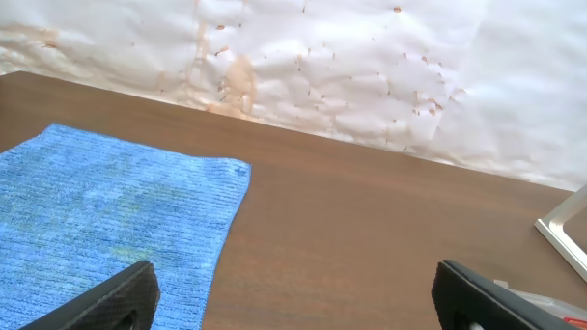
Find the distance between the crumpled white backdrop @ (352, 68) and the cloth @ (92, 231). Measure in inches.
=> 18.6 in.
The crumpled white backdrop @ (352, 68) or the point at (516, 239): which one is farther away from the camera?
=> The crumpled white backdrop @ (352, 68).
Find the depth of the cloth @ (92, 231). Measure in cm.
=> 30.3 cm.
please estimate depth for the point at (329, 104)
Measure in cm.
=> 60.4 cm.
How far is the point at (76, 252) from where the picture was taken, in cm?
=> 27.9 cm.
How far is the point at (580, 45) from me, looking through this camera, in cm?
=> 54.5 cm.
